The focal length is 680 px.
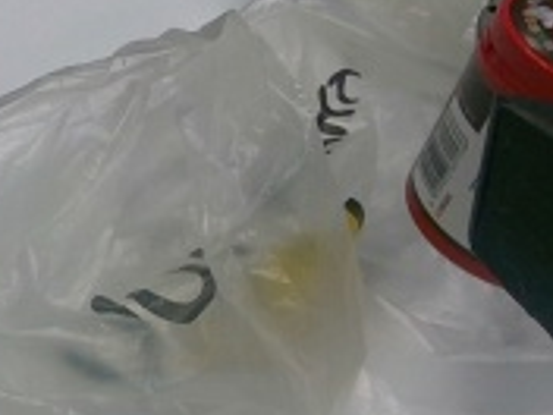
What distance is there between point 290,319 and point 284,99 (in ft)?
0.205

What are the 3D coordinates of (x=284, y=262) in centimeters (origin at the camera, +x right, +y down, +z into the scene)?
(0.1, 1.5, 19.9)

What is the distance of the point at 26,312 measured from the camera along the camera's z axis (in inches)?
6.17

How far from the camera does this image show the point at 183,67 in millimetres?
193

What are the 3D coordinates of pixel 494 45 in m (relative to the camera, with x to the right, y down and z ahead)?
(0.061, -0.047, 0.203)

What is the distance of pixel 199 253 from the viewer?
0.192 m

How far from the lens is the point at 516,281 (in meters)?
0.101

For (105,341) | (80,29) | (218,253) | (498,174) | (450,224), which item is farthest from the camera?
(80,29)

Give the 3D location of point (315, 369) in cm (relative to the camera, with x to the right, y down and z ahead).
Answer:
(1.0, 4.4, 19.5)

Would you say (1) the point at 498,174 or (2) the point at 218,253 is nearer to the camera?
(1) the point at 498,174

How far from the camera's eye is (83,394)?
0.144 meters

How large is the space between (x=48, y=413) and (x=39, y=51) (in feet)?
0.952

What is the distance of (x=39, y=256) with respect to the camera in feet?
0.569

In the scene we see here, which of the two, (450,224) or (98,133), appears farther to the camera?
(450,224)

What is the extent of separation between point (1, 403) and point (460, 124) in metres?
0.154

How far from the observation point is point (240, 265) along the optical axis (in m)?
0.192

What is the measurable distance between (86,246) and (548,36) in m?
0.140

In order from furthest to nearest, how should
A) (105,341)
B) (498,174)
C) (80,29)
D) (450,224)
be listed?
(80,29) > (450,224) > (105,341) > (498,174)

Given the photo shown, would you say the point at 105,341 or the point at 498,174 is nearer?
the point at 498,174

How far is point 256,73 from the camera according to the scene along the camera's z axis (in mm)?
198

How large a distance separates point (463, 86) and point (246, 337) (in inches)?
4.02

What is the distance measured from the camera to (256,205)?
0.200 m

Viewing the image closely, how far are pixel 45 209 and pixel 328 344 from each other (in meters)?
0.088
